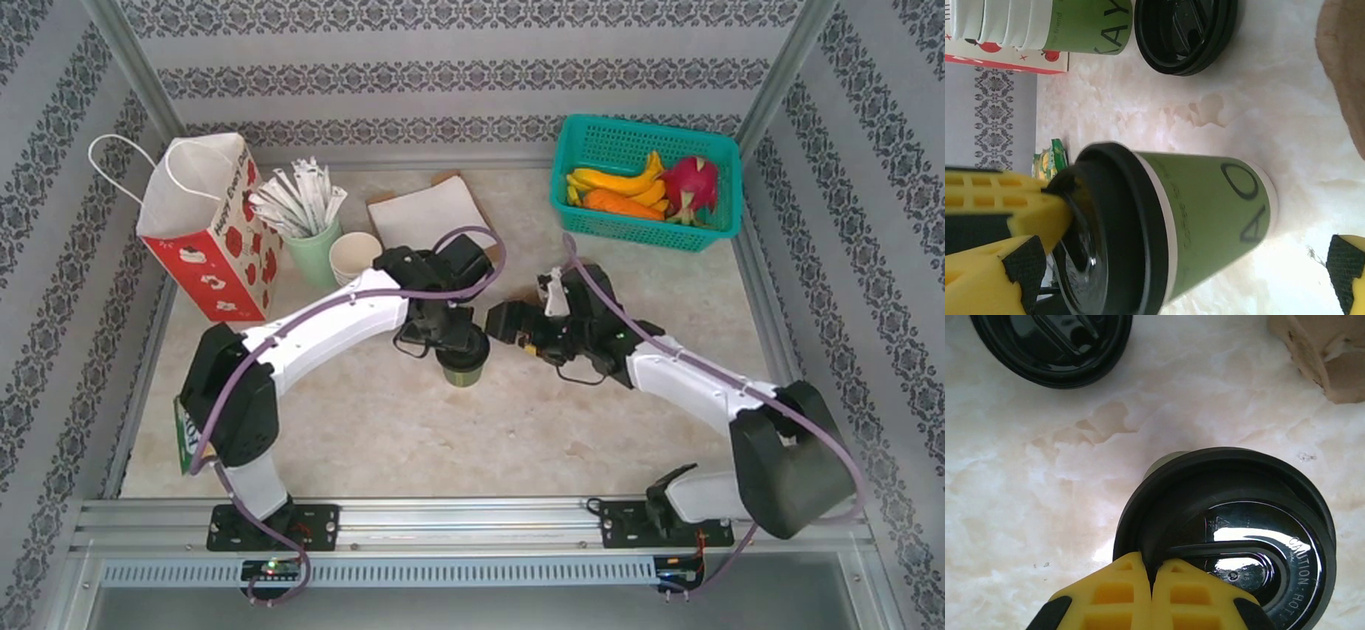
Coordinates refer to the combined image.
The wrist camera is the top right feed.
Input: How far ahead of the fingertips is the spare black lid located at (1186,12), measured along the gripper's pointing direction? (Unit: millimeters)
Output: 176mm
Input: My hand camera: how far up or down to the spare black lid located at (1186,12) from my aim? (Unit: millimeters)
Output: up 62mm
